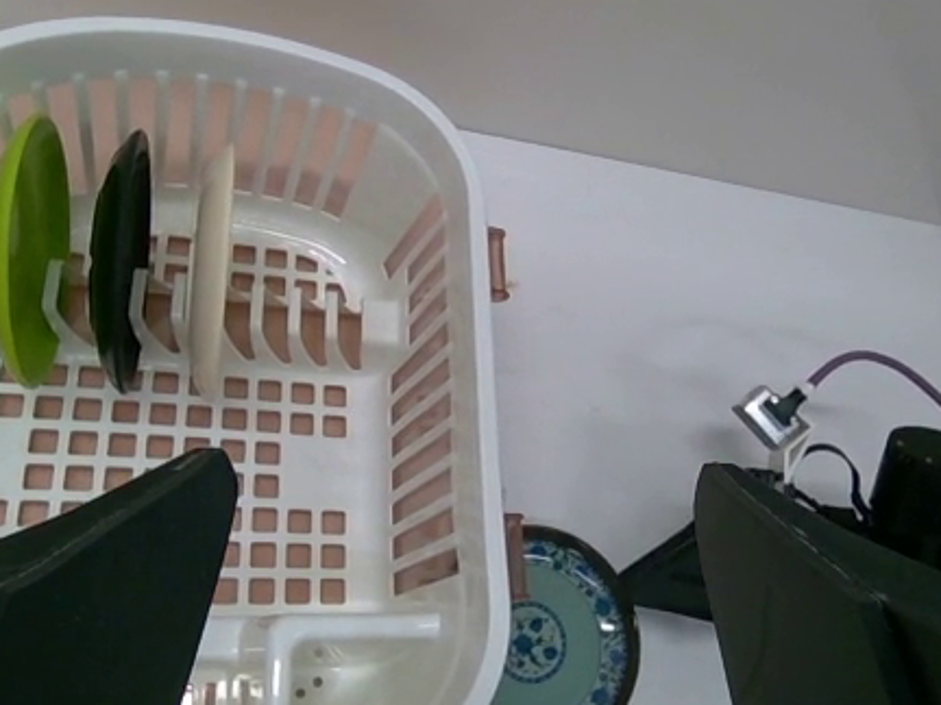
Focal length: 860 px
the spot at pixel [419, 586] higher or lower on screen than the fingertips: Lower
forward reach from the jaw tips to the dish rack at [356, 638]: 9 centimetres
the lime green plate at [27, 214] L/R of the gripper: Left
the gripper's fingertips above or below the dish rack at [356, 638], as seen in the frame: Above
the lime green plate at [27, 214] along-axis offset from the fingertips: 26 centimetres
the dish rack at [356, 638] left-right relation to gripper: Left
